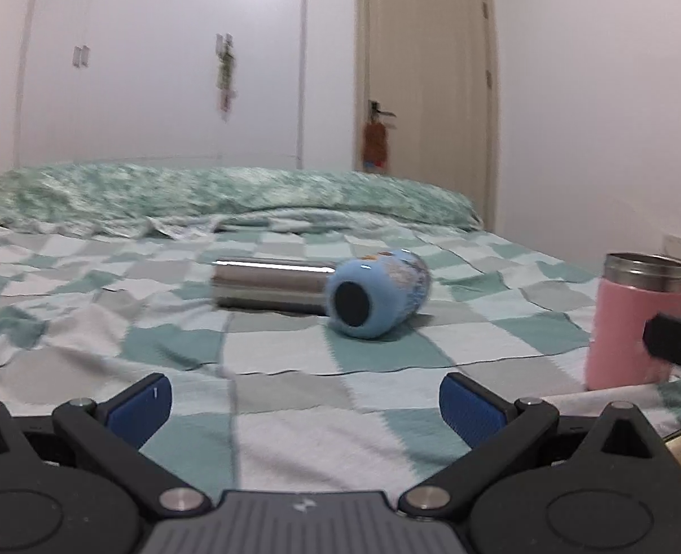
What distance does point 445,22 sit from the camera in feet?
7.145

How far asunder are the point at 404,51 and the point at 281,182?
5.133ft

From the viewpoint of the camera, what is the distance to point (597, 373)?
0.288m

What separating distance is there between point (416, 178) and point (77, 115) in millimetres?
1986

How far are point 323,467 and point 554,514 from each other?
17.5 centimetres

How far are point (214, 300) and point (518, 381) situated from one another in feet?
1.146

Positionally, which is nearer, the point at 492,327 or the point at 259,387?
the point at 259,387

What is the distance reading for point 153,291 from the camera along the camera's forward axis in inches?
20.73

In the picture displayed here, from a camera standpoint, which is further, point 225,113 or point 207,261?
point 225,113

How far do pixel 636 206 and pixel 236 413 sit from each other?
1802 millimetres

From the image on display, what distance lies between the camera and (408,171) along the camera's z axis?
2.363 m

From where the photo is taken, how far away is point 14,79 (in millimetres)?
1693

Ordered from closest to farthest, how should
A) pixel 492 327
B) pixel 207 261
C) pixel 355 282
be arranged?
pixel 355 282 < pixel 492 327 < pixel 207 261

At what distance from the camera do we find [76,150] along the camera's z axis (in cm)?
195.6

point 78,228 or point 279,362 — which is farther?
point 78,228

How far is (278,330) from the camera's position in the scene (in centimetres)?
43.1

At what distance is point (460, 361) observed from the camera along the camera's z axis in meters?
0.364

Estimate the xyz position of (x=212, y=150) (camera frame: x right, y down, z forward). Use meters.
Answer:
(-0.678, -0.679, 2.124)

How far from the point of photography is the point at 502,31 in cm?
220.0

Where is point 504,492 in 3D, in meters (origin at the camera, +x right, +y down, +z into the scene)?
(0.028, 0.035, 0.060)

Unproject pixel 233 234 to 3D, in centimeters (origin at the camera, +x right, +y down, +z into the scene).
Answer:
(-25.3, -10.2, 97.9)

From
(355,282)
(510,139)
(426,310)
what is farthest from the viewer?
(510,139)

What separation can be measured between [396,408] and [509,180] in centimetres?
240.3
